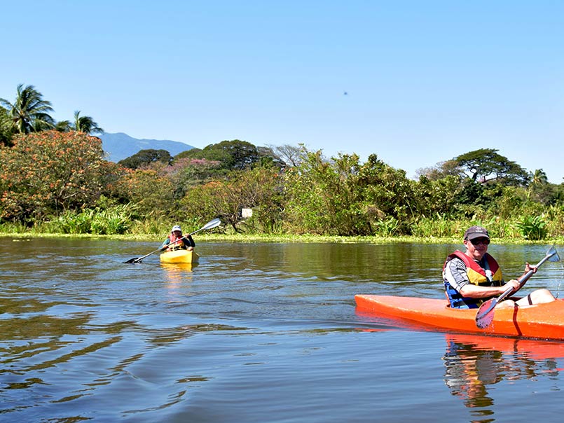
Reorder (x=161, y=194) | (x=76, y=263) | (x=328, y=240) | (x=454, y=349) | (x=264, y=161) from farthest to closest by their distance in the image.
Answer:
(x=264, y=161) > (x=161, y=194) > (x=328, y=240) > (x=76, y=263) > (x=454, y=349)

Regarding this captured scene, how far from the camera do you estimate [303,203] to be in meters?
26.1

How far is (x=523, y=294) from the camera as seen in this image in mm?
9952

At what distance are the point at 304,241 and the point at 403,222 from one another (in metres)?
3.83

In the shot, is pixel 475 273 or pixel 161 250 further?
pixel 161 250

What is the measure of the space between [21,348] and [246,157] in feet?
157

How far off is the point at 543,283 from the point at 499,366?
240 inches

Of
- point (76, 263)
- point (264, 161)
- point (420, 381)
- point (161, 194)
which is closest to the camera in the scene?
point (420, 381)

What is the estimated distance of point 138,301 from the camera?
9.63m

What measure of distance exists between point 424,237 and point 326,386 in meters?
19.5

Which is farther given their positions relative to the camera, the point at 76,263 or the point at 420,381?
the point at 76,263

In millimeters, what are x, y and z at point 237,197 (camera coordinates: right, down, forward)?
(-1765, -541, 28816)

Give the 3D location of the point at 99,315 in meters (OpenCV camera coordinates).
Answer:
(-2.07, 1.19, 8.40)

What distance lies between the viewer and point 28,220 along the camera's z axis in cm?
3051

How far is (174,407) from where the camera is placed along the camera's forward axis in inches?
175

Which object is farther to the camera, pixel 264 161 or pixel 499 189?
pixel 264 161

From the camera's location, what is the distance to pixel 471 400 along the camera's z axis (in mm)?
4549

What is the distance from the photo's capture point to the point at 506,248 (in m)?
18.5

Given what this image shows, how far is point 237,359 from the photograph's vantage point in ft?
19.2

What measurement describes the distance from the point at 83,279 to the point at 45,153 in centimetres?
1875

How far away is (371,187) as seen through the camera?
24638mm

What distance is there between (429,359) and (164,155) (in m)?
57.5

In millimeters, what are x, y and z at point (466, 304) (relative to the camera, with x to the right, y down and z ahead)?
(1823, 919, 7097)
